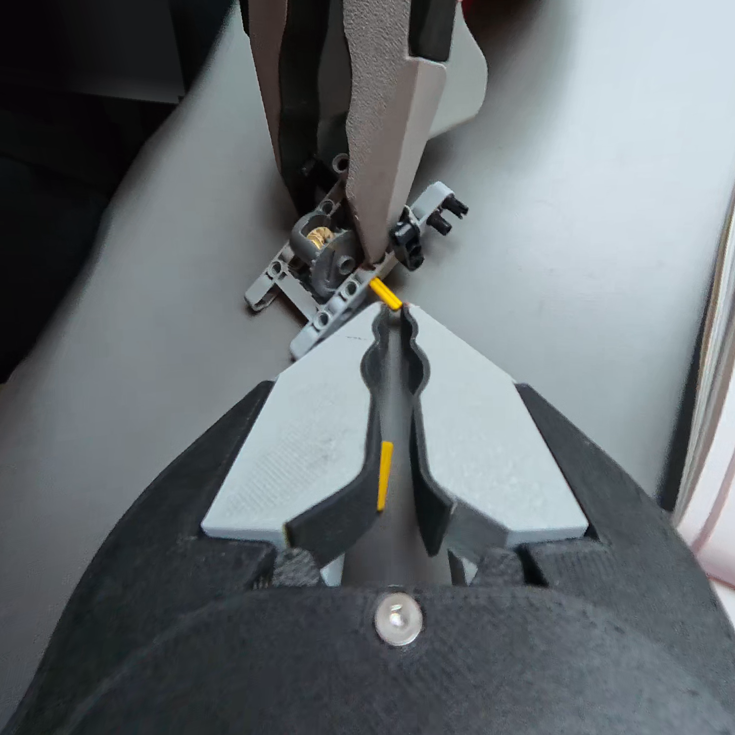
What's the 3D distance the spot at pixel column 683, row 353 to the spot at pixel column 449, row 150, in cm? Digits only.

11.5

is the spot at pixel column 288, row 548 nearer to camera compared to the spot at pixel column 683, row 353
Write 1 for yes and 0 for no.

1

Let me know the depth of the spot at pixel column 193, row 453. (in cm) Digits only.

8.1

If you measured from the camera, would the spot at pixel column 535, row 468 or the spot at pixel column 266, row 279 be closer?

spot at pixel column 535, row 468

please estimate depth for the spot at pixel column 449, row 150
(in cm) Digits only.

15.8

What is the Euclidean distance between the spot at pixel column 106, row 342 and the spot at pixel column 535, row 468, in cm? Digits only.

20.0

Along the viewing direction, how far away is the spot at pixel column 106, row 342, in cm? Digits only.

19.8

